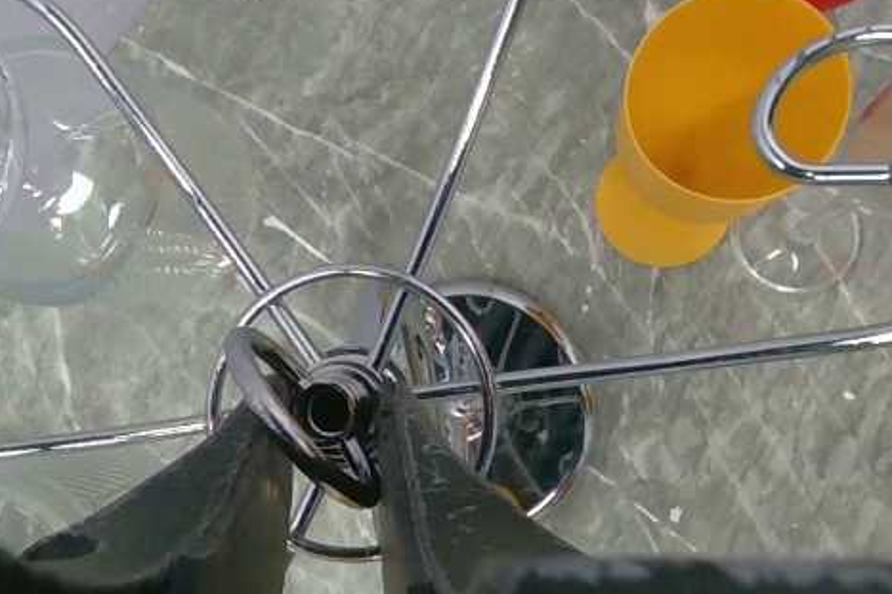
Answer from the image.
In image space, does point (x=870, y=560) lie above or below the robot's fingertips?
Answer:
below
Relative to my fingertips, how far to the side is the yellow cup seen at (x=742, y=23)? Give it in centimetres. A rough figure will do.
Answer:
right 15
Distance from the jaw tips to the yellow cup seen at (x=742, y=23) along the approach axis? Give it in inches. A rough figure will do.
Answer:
8
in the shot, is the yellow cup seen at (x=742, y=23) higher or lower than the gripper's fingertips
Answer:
higher
